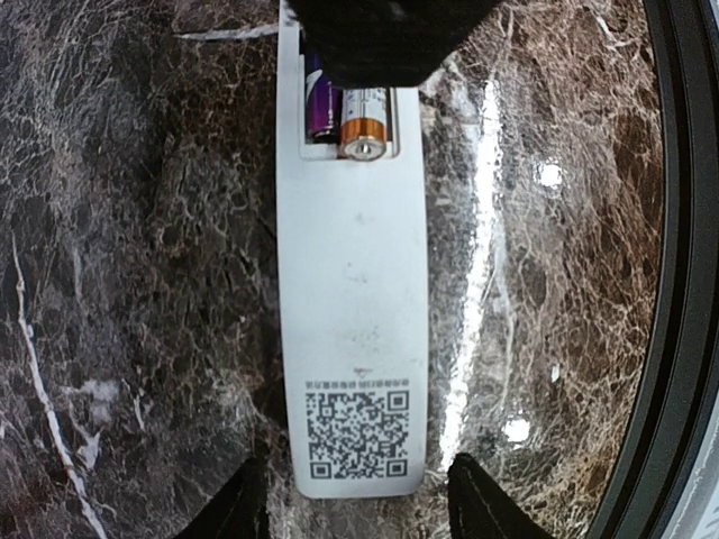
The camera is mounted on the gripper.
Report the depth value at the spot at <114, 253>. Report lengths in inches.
about 4.3 in
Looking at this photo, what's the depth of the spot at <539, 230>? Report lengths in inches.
about 4.3 in
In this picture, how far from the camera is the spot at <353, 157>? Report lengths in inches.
about 3.4 in
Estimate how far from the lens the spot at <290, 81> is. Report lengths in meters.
about 0.087 m
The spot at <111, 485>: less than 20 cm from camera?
yes
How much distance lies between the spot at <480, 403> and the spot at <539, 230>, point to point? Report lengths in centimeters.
about 5.7 cm
